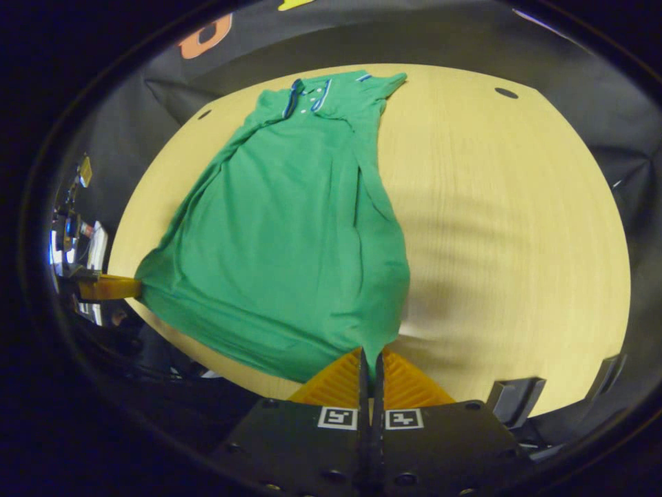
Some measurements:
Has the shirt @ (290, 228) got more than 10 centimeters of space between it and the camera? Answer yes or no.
yes

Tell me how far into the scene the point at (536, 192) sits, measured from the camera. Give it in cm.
16.0 centimeters

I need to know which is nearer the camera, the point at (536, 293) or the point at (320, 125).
the point at (536, 293)

